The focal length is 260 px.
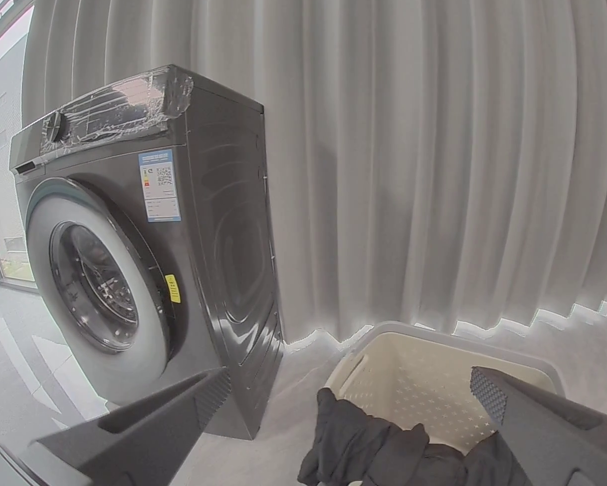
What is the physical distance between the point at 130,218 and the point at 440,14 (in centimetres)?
97.2

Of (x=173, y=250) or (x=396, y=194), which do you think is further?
(x=396, y=194)

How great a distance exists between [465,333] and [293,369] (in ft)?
2.268

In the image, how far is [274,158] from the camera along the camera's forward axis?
74.4 centimetres

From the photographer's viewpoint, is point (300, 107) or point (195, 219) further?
point (300, 107)

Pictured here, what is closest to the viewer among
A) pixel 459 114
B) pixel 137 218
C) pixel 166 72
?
pixel 166 72

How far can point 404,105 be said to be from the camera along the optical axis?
664mm

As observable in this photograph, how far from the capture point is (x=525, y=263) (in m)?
0.770

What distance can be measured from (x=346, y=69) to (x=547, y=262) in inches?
38.87

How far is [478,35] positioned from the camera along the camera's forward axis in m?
0.519

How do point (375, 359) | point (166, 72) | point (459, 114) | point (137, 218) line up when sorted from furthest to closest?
1. point (459, 114)
2. point (375, 359)
3. point (137, 218)
4. point (166, 72)

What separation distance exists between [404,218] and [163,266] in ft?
2.176

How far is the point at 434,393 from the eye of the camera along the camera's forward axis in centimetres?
48.5

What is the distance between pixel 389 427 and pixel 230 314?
1.223ft

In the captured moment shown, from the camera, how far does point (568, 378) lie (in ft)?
1.761

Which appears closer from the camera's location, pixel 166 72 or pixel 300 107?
pixel 166 72

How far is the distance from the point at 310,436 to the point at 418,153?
2.794ft

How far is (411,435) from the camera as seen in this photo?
0.944ft

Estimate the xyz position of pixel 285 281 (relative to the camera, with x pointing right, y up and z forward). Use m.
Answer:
(-0.061, -0.127, 0.873)

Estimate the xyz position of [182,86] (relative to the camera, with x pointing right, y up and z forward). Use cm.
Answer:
(-19.2, 23.5, 34.9)

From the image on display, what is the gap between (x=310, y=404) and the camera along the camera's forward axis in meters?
0.709

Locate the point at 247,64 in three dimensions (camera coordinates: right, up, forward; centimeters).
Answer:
(-19.7, 56.1, 72.7)

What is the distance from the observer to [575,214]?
675 mm
